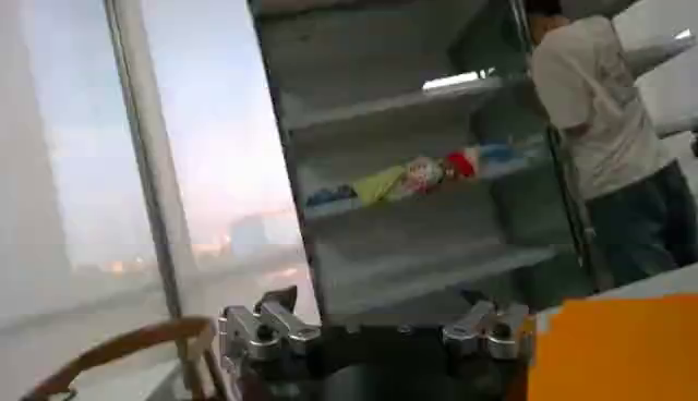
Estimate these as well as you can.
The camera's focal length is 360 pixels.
### Measure the fabric at (644,217) to the T-shirt at (582,75), straight line. Tell me briefly.
Measured point to point, the fabric at (644,217) and the T-shirt at (582,75) are 51.6 cm apart.

### Tell me how long the T-shirt at (582,75) is, end to end. Tell me briefly.
The longest measurement of the T-shirt at (582,75) is around 58.4 cm.

### camera to the T-shirt at (582,75) distance pls
Tell me briefly.
In this image, the depth of the T-shirt at (582,75) is roughly 119.3 cm.

### In this image, is the T-shirt at (582,75) narrower than 20 cm?
No

